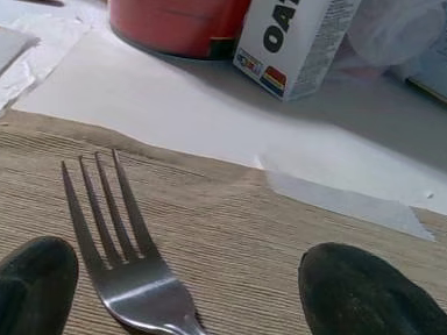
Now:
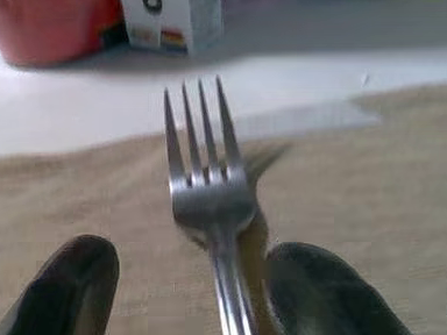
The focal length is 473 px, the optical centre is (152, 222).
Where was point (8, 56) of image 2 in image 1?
[117, 23]
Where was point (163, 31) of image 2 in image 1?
[269, 69]
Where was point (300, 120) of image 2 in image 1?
[367, 209]
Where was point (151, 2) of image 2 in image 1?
[272, 39]
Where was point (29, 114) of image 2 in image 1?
[126, 92]
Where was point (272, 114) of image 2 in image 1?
[344, 192]
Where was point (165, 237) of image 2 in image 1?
[231, 267]
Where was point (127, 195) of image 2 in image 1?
[204, 213]
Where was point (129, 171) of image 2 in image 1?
[210, 191]
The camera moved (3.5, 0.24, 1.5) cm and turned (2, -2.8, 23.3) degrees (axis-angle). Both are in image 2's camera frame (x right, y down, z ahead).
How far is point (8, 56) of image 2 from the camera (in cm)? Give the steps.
In image 1: (117, 23)
Lens distortion: small
Without the rotation = (117, 23) rotated by (-2, 2.8, -23.3) degrees = (69, 68)
Shift in x = 69 - 8 = 61 px
Pixels from centre = 69 - 152 = -83 px
Depth = (focal length * move right - pixels from centre * move ahead) / shift = (473 * 3.5 - (-83) * 1.5) / 61 = (1655.5 - (-124.5)) / 61 = 1780 / 61 = 29.2 cm
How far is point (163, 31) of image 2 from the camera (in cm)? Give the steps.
In image 1: (269, 69)
Lens distortion: small
Without the rotation = (269, 69) rotated by (-2, 2.8, -23.3) degrees = (225, 47)
Shift in x = 225 - 163 = 62 px
Pixels from centre = 225 - 152 = 73 px
Depth = (focal length * move right - pixels from centre * move ahead) / shift = (473 * 3.5 - 73 * 1.5) / 62 = (1655.5 - 109.5) / 62 = 1546 / 62 = 24.9 cm
